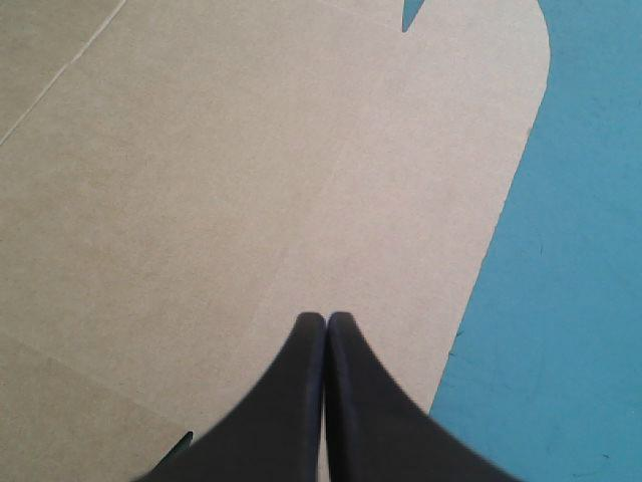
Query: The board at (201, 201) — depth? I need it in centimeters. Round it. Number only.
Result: 29
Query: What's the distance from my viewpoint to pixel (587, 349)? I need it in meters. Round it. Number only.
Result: 0.26
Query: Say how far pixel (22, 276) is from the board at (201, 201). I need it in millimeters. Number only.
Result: 101
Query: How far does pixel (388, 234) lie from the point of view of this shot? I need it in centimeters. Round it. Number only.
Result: 28
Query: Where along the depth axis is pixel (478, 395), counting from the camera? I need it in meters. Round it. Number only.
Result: 0.25
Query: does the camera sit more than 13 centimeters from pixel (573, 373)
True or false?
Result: true
